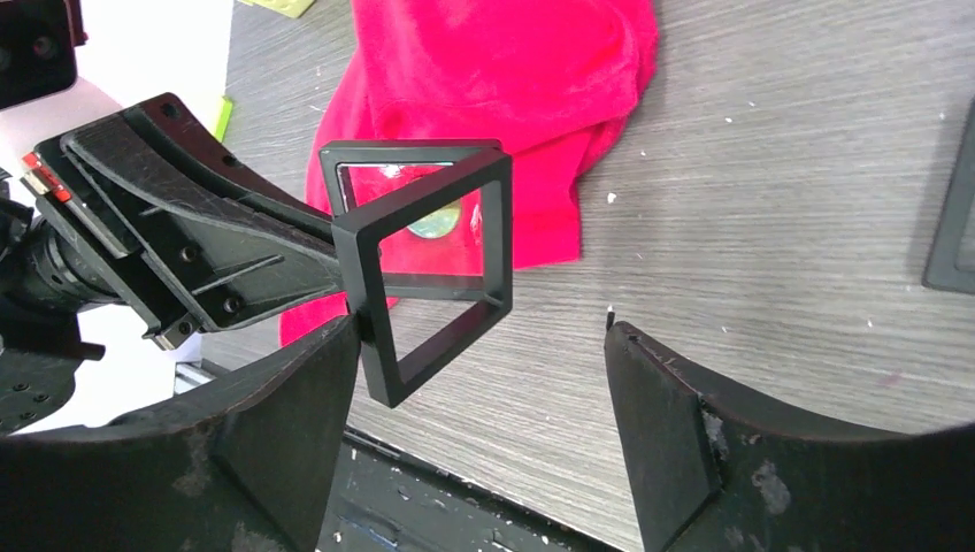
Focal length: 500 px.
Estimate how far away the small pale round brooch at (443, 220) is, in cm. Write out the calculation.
Actual span ≈ 1.7 cm
Edges: (416, 235), (460, 212)
Span in pixels = √((460 - 416)² + (235 - 212)²) = 50 px
Distance = focal length × actual span / span in pixels = 500 × 1.7 / 50 = 17.0 cm
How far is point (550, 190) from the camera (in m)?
0.275
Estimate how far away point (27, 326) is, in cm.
25.2
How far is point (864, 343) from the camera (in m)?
0.202
